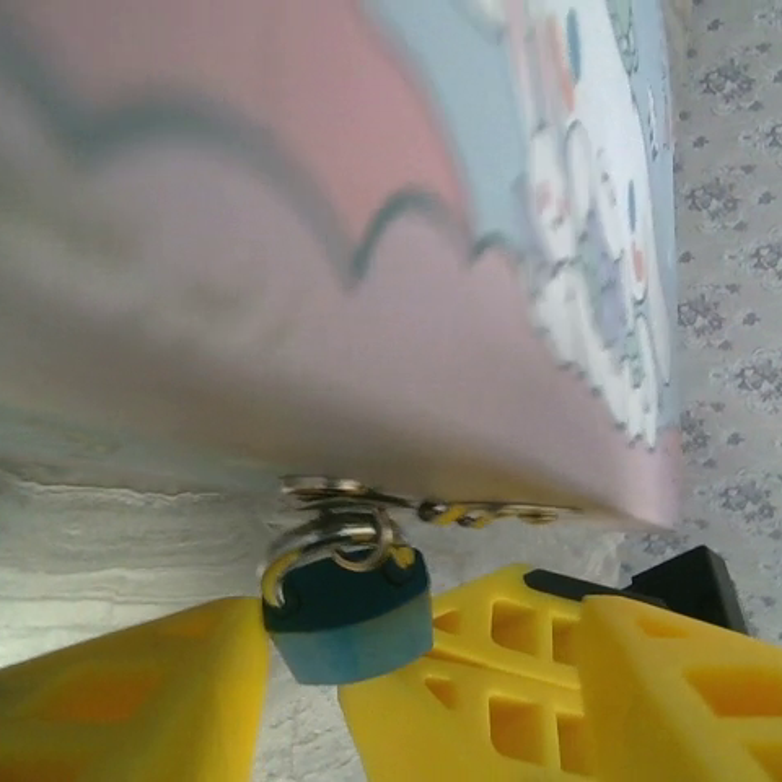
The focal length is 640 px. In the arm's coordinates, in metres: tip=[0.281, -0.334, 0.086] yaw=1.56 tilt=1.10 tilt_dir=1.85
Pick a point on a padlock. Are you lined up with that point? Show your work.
Padlock: pixel (346, 626)
Spot straight below the gripper: (110, 537)
Offset right in the picture ≈ -0.007 m (measured parallel to the ground, though from here the point appears right of the landing spot)
Offset up in the picture ≈ 0.002 m
Picture right, in the arm's axes = (cos(yaw), sin(yaw)) = (cos(1.56), sin(1.56)) = (0.011, 1.000)
Picture up, in the arm's axes = (-sin(yaw), cos(yaw)) = (-1.000, 0.011)
Move = offset right × picture right + offset up × picture up = -0.007 × (0.011, 1.000) + 0.002 × (-1.000, 0.011) = (-0.002, -0.007) m
Goal = tip + move = (0.281, -0.334) + (-0.002, -0.007) = (0.279, -0.341) m
Distance to move = √((-0.002)² + (-0.007)²) = 0.007 m
Lined up (within 0.02 m)? 0.007 < 0.02, so yes
